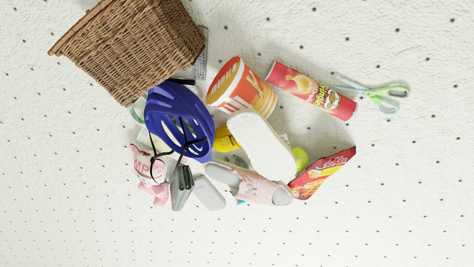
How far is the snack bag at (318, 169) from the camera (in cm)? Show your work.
Edge pixels: (293, 197), (354, 146)
Real span parallel to the image plane ≈ 21.0 cm
Span in the image = √((354 - 293)² + (197 - 146)²) = 80 px
Focal length ≈ 340 px
Depth = focal length · real span / span in the image = 340 · 21.0 / 80 = 89.2 cm
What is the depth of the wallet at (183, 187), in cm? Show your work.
Edge pixels: (190, 168), (171, 208)
Real span parallel to the image plane ≈ 13.4 cm
Span in the image = √((190 - 171)² + (208 - 168)²) = 44 px
Depth = focal length · real span / span in the image = 340 · 13.4 / 44 = 103.5 cm
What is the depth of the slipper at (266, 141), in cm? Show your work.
Edge pixels: (233, 112), (291, 180)
Real span parallel to the image plane ≈ 20.9 cm
Span in the image = √((291 - 233)² + (180 - 112)²) = 89 px
Depth = focal length · real span / span in the image = 340 · 20.9 / 89 = 79.8 cm
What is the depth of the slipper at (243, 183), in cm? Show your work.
Edge pixels: (203, 168), (293, 199)
Real span parallel to the image plane ≈ 26.2 cm
Span in the image = √((293 - 203)² + (199 - 168)²) = 95 px
Depth = focal length · real span / span in the image = 340 · 26.2 / 95 = 93.8 cm
